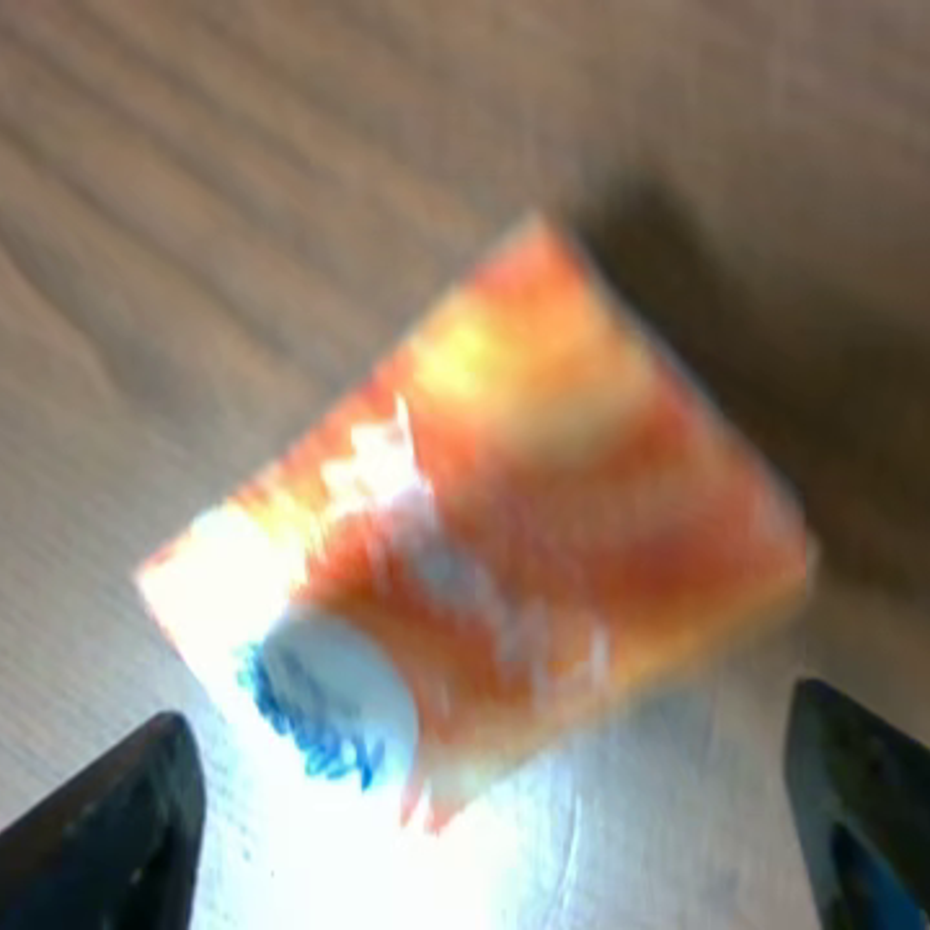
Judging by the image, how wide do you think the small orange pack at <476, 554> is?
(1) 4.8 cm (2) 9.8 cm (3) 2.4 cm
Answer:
(1)
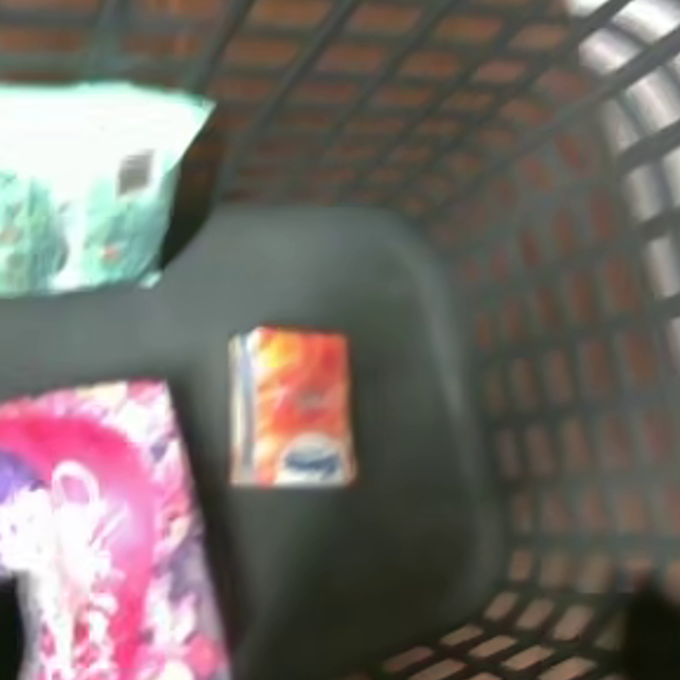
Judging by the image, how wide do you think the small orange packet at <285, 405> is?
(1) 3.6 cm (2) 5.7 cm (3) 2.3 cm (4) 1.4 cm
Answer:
(2)
